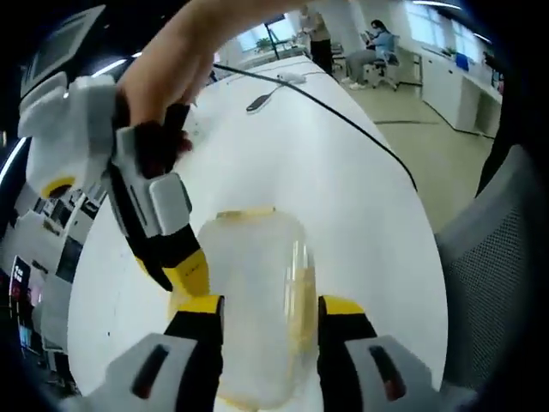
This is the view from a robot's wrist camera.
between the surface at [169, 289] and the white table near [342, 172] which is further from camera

white table near [342, 172]

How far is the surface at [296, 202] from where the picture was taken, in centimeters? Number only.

25.4

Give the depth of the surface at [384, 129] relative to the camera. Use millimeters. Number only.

1373

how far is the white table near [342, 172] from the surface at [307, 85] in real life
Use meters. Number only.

0.471

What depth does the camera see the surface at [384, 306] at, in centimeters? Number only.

14.3

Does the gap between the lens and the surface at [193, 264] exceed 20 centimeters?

Nope

